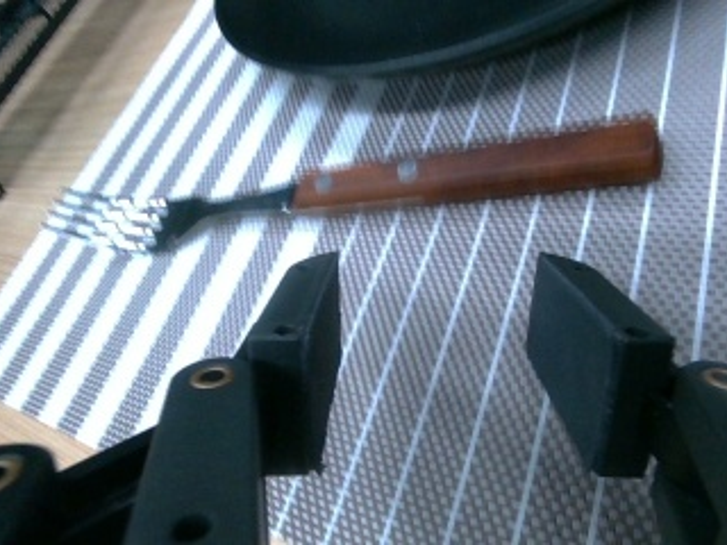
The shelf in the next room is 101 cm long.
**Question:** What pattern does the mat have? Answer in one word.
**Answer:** Striped

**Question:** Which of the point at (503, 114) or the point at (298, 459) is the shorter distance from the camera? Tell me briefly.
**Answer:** Looks like the point at (298, 459).

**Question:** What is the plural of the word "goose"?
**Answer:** The plural of "goose" is "geese".

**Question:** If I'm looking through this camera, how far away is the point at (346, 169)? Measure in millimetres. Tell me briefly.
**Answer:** Somewhere near 146 millimeters.

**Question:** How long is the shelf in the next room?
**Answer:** The shelf in the next room is 101 cm long.

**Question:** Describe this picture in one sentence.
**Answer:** A fork with a wooden handle lies on a grey and white mat near a dark dish, with two black gripper fingers in the foreground.

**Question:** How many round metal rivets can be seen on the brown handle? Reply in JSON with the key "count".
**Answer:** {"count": 2}

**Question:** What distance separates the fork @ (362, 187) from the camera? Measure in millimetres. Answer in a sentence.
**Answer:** It's about 142 millimeters away.

